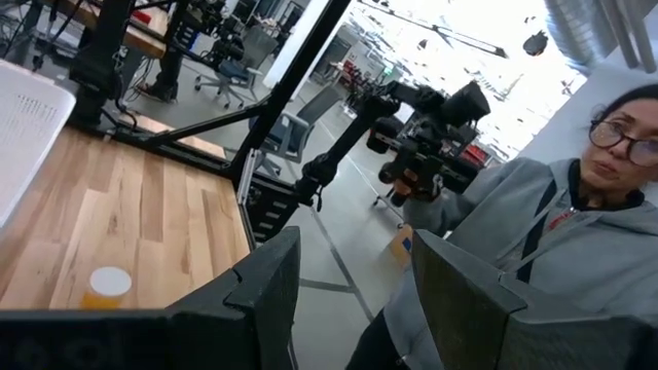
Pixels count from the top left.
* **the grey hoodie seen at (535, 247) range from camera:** 58.9 centimeters
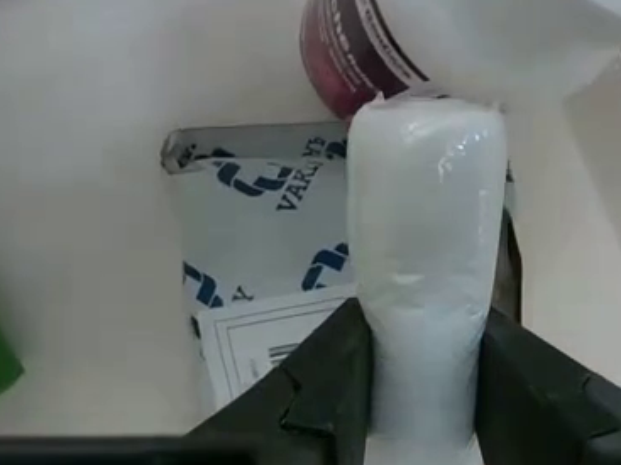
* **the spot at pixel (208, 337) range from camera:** 16.1 centimeters
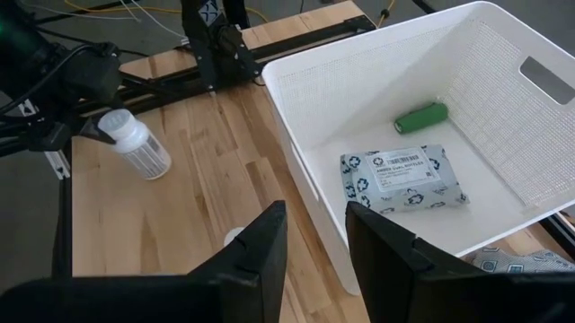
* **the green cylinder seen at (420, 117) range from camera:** 56.1 centimeters
